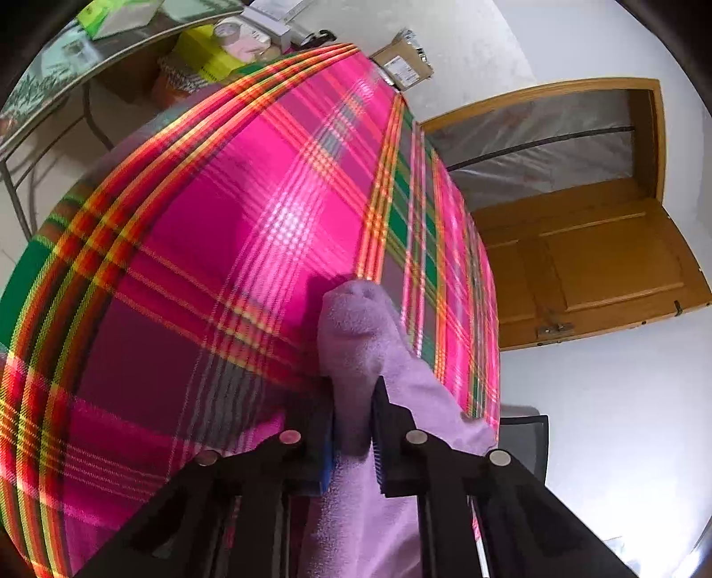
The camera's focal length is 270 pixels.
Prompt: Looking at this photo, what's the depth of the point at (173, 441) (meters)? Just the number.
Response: 0.073

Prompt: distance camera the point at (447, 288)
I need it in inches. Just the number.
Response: 13.2

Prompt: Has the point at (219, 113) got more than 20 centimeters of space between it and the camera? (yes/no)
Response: No

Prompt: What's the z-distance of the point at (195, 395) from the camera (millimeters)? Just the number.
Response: 84

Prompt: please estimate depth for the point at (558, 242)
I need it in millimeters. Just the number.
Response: 1150

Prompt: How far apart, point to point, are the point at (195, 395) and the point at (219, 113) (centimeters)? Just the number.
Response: 14.0

